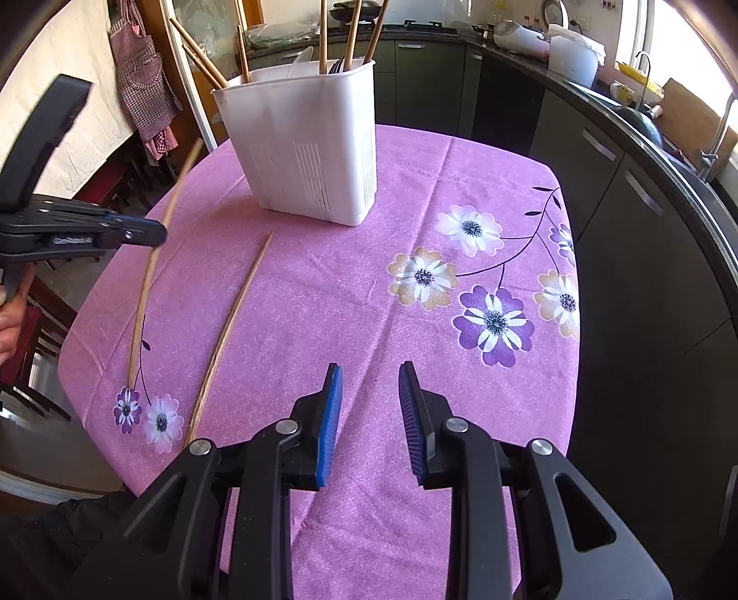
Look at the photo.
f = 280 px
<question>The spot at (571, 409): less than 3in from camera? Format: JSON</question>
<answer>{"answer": false}</answer>
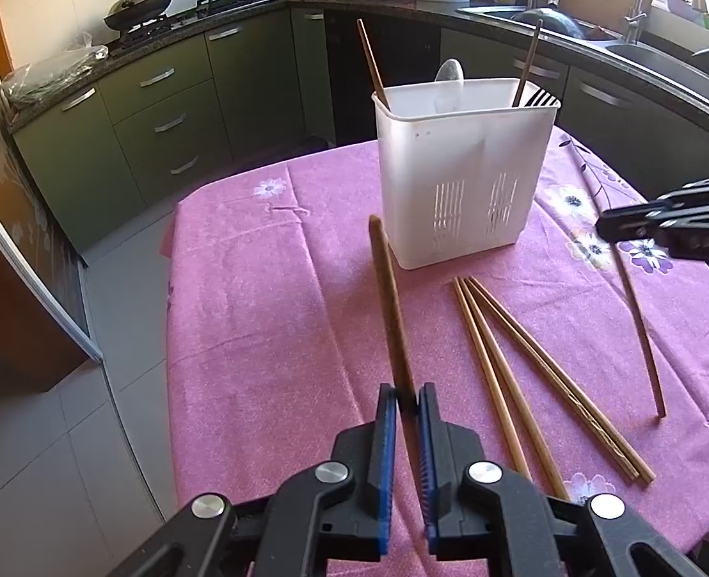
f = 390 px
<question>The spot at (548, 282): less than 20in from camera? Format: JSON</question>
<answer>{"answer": true}</answer>
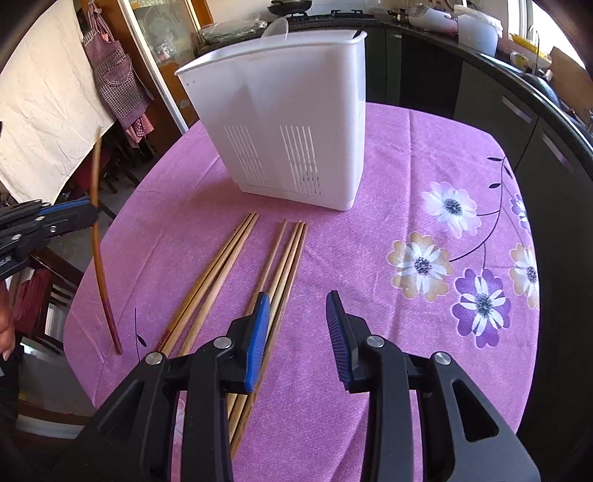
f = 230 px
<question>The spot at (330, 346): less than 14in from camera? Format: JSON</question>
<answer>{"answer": true}</answer>
